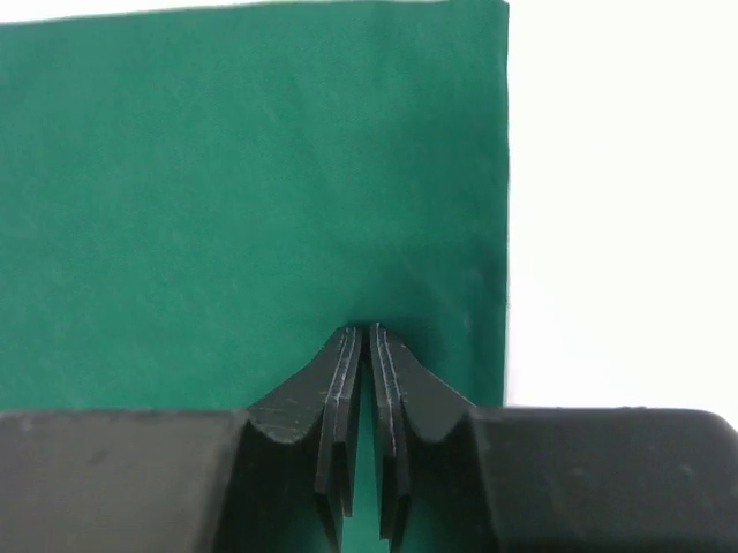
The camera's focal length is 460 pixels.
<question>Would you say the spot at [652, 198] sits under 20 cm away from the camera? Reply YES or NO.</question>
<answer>YES.</answer>
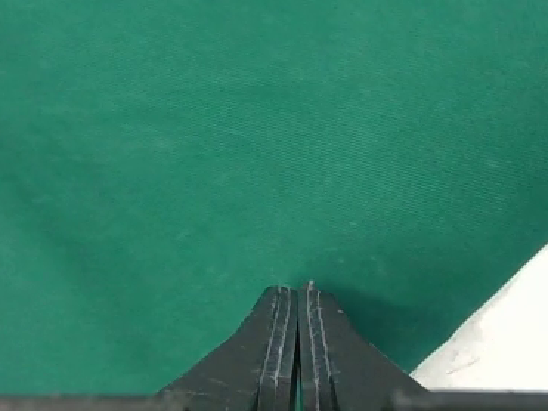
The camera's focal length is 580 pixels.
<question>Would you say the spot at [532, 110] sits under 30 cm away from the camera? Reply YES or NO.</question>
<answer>YES.</answer>
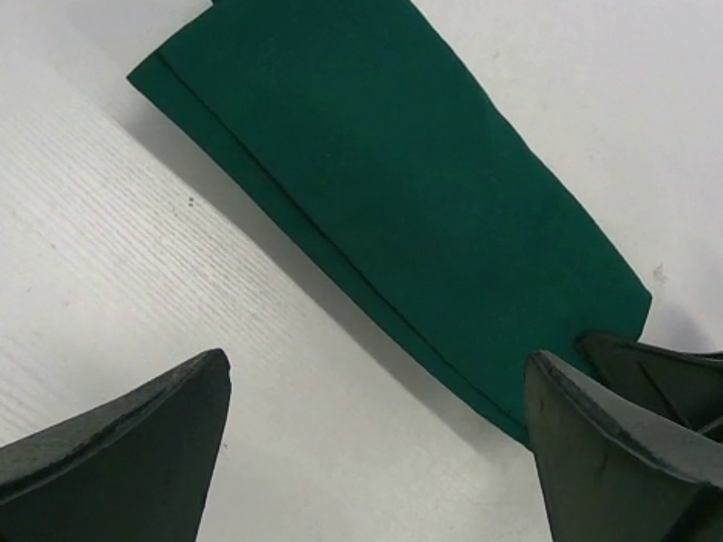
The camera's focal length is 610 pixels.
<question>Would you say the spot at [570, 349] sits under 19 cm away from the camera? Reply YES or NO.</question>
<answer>NO.</answer>
